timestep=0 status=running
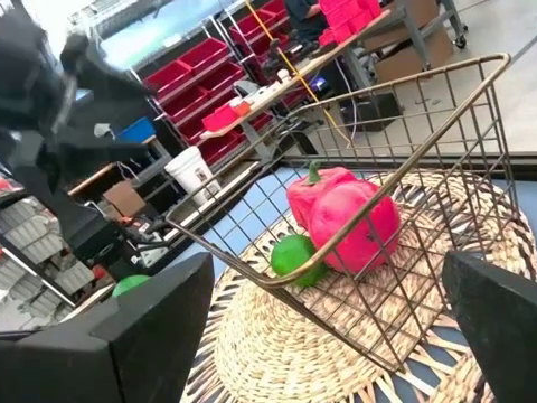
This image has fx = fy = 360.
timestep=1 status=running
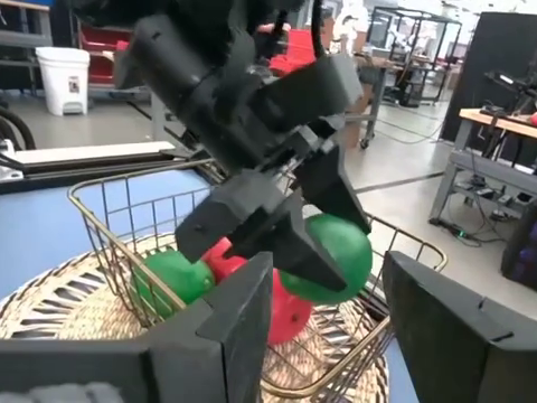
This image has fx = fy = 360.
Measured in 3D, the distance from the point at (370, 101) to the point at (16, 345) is 4080 mm.
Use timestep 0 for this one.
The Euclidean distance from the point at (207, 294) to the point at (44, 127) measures 318 mm.
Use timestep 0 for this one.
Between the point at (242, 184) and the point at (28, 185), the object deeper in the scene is the point at (242, 184).
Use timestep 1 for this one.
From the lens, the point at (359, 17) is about 3112 mm away.
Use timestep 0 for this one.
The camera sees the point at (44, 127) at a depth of 341 mm.
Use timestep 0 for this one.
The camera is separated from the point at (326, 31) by 2839 mm.
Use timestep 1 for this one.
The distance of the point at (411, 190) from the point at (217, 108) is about 3133 mm.
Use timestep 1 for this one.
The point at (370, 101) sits 3805 mm from the camera.
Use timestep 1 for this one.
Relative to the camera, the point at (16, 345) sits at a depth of 36 mm.
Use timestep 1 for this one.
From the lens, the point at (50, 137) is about 2909 mm away.
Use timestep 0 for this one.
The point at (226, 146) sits 3981 mm from the camera.
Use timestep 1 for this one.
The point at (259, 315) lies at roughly 82 mm from the camera.
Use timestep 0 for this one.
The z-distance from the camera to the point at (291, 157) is 713 mm.
